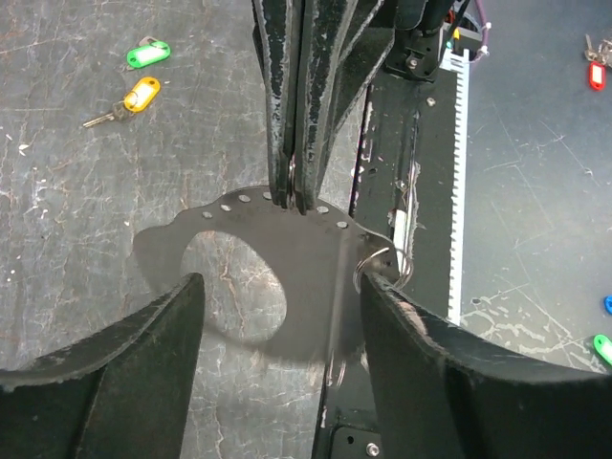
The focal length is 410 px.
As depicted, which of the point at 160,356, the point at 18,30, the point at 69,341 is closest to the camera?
the point at 160,356

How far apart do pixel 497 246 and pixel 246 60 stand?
1.167ft

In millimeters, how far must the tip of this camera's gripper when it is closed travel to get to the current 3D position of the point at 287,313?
249

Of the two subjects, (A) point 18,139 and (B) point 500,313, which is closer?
(A) point 18,139

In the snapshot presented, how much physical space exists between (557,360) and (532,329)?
39mm

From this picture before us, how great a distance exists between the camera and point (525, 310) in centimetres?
44.7

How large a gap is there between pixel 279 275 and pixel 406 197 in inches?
6.71

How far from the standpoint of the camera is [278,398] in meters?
0.36

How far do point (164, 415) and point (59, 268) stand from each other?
312 mm

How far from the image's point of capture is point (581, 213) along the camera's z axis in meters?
0.51

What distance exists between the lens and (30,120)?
15.54 inches

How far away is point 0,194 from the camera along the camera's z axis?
1.194 feet

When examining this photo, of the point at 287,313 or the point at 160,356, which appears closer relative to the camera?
the point at 160,356

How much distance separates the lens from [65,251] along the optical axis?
36.1cm

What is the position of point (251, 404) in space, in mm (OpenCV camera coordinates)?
(-48, 152, 356)

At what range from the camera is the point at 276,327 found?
1.257ft

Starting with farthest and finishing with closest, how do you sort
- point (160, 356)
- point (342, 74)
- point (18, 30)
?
point (18, 30) → point (342, 74) → point (160, 356)

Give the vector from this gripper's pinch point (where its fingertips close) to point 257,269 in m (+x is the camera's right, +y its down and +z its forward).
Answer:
(-0.038, 0.019, 0.250)

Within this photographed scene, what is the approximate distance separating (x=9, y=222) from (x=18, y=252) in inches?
1.22

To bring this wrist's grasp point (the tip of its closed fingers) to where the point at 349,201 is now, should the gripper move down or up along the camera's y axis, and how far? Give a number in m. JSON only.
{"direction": "up", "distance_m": 0.049}

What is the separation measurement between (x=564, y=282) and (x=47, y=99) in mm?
587

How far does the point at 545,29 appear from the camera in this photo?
62.1 cm

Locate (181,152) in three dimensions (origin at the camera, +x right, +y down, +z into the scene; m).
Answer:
(-0.129, -0.079, 0.421)

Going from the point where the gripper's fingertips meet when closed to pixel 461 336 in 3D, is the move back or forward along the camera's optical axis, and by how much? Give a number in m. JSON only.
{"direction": "back", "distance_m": 0.058}

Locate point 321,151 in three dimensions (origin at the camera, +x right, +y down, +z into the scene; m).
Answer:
(0.004, -0.021, 0.114)

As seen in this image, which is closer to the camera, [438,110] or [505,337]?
[505,337]

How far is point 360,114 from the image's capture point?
49.0 centimetres
